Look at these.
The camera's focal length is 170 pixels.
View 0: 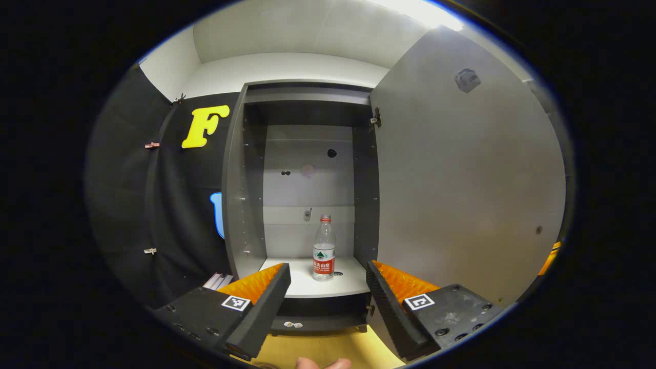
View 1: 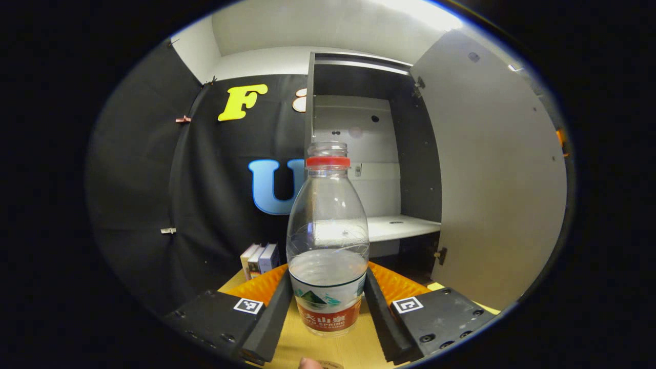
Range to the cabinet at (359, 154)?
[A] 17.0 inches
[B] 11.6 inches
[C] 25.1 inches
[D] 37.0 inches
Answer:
[C]
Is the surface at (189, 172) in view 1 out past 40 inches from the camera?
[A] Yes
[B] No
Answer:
[B]
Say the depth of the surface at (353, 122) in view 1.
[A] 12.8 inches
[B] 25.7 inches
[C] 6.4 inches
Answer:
[B]
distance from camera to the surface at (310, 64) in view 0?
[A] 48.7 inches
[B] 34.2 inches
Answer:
[B]
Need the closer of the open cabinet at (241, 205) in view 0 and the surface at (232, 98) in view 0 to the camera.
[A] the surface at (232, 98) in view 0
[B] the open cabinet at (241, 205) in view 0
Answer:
[B]
